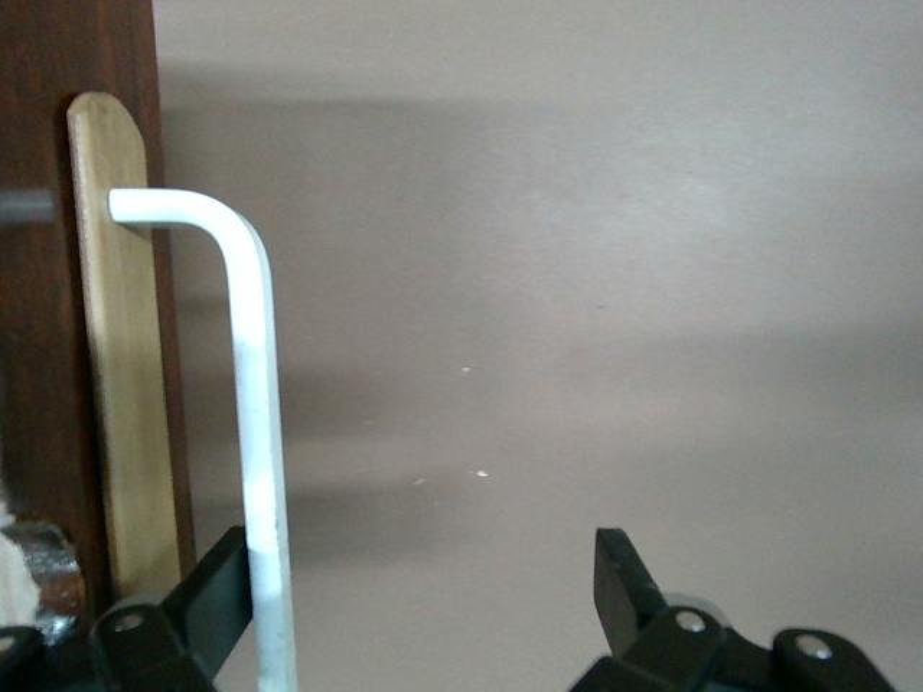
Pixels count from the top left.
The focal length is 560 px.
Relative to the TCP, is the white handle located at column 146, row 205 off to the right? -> no
